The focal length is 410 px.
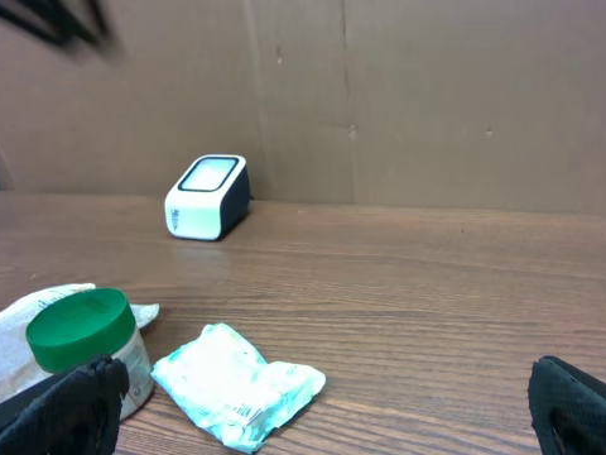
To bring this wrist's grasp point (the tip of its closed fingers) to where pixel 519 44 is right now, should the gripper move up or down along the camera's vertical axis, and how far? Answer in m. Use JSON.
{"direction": "up", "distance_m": 0.260}

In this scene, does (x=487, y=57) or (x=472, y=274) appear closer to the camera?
(x=472, y=274)

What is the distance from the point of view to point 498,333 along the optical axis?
35.6 centimetres

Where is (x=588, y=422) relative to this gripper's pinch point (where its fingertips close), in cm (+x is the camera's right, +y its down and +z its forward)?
(4.5, 0.1, -2.4)

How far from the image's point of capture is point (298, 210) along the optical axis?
2.144 ft

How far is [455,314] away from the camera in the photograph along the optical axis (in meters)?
0.385

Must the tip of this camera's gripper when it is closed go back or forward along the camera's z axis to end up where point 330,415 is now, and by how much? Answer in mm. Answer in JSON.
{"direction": "forward", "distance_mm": 207}

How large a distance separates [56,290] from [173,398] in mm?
204

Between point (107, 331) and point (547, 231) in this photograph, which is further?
point (547, 231)

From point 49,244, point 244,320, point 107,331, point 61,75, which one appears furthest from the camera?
point 61,75

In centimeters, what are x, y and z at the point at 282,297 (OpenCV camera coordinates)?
(-2.1, 7.5, 44.4)

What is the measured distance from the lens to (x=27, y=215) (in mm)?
760

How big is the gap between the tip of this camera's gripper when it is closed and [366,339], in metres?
0.288

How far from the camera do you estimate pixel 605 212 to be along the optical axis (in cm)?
53.1

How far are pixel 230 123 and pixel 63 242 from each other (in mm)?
306

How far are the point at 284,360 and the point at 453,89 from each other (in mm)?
409

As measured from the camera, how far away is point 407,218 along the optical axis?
58.9 cm

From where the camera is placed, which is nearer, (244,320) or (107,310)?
(107,310)

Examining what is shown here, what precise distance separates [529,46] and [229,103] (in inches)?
17.00

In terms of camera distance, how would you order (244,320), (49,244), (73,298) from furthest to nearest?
(49,244)
(244,320)
(73,298)

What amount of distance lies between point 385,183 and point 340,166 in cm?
7.6

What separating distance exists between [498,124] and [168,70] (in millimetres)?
507

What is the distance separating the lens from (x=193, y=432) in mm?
303

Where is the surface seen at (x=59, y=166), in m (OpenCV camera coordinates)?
(-0.481, -0.122, 0.849)

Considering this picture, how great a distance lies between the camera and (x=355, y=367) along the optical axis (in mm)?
341

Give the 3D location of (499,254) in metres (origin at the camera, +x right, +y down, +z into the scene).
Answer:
(0.235, 0.033, 0.473)

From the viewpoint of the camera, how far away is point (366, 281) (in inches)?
17.87
